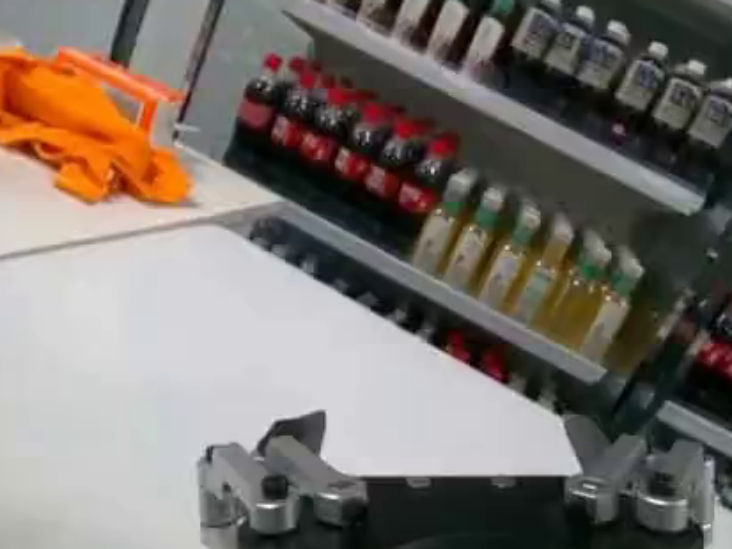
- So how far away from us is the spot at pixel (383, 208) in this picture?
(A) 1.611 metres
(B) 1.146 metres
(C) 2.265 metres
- B
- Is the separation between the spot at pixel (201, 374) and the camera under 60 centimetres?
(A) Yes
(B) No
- A
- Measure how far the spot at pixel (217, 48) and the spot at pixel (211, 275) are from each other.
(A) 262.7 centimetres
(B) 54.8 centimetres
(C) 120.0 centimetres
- C
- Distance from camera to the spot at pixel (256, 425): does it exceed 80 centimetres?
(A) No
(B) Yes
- A
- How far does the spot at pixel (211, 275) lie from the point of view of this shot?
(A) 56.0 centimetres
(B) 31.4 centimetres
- A
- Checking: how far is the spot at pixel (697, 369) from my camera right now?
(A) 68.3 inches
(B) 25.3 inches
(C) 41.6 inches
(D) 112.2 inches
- C
